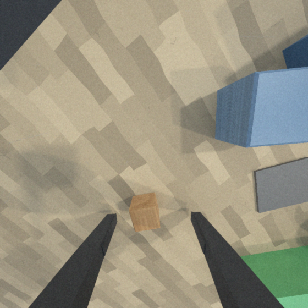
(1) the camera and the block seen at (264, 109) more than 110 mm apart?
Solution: No
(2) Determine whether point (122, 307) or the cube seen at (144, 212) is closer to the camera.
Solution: cube seen at (144, 212)
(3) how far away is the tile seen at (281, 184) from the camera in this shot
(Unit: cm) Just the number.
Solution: 12.3
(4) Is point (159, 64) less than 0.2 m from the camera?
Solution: Yes
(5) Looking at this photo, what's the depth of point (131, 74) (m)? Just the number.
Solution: 0.099
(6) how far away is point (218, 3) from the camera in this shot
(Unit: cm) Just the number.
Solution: 8.7
